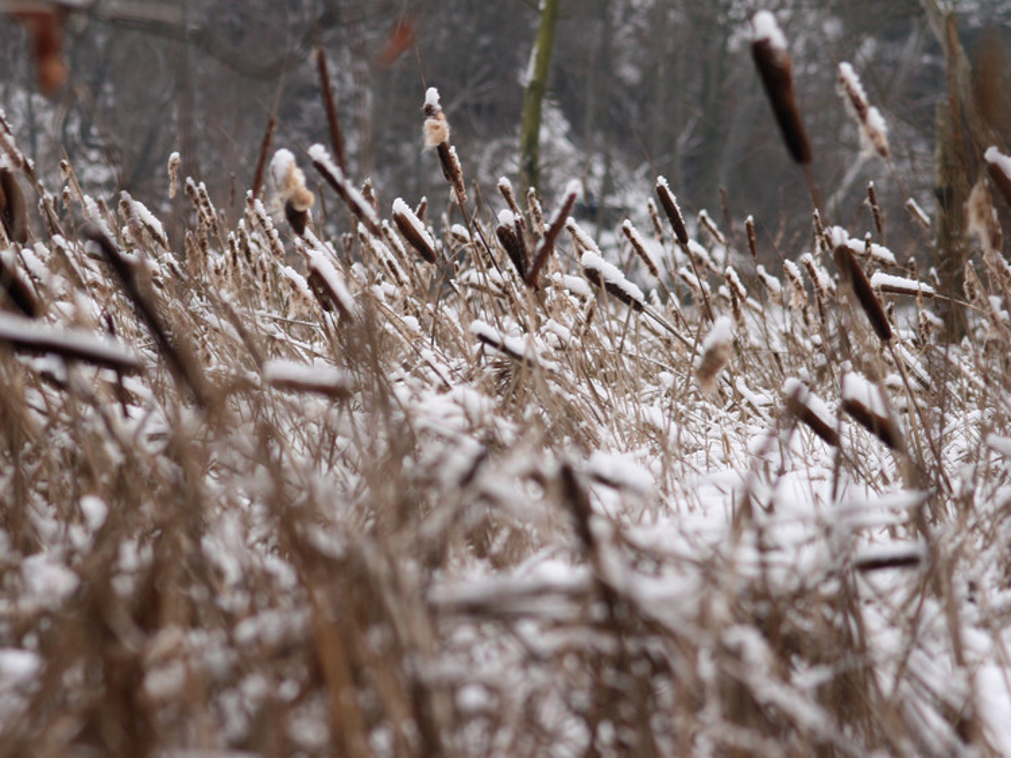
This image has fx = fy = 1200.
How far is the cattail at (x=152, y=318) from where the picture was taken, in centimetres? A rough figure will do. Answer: 121 cm.
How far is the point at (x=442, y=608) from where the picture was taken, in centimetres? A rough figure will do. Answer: 105 cm.
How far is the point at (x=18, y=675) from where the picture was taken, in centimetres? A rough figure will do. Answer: 105 cm.
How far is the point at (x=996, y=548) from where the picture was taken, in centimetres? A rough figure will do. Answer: 143 cm.
